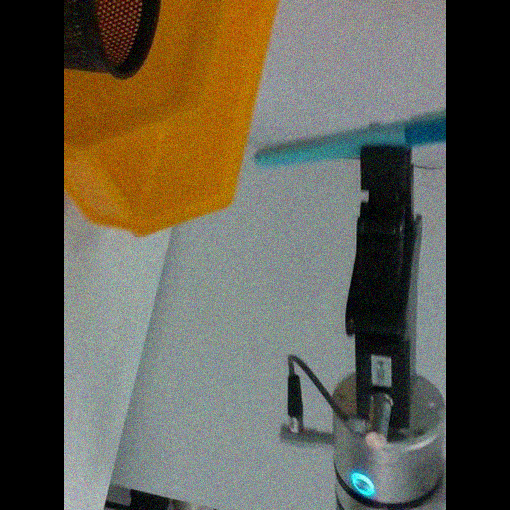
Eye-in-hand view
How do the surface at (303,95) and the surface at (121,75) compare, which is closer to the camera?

the surface at (121,75)

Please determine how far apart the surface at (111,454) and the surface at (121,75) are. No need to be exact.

21 in

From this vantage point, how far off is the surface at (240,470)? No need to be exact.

31 in

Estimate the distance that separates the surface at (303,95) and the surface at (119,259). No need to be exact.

10 in

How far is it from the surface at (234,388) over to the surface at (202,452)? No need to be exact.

3 in

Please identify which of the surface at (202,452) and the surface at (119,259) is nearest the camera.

the surface at (119,259)

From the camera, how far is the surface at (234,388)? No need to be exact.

32 in

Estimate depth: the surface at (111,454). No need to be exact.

30 in

